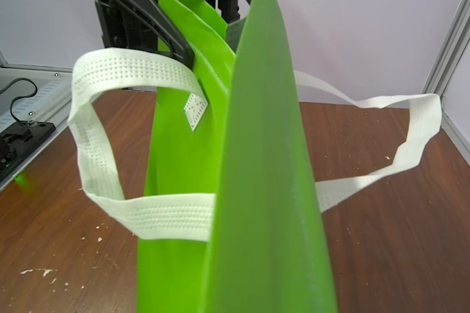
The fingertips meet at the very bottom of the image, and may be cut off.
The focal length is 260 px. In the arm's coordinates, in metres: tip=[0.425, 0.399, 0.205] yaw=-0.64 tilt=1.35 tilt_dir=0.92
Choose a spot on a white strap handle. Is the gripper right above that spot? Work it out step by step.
White strap handle: pixel (132, 76)
Where the gripper would land: below the picture
Error right in the picture ≈ -0.065 m
Error up in the picture ≈ 0.074 m
Picture right, in the arm's axes = (cos(yaw), sin(yaw)) = (cos(-0.64), sin(-0.64)) = (0.802, -0.597)
Picture up, in the arm's axes = (-sin(yaw), cos(yaw)) = (0.597, 0.802)
Move = error right × picture right + error up × picture up = -0.065 × (0.802, -0.597) + 0.074 × (0.597, 0.802) = (-0.008, 0.098) m
New position = tip + move = (0.425, 0.399) + (-0.008, 0.098) = (0.417, 0.497) m
Distance to move = √((-0.008)² + 0.098²) = 0.098 m
Lined up (within 0.02 m)? 0.098 ≥ 0.02, so no
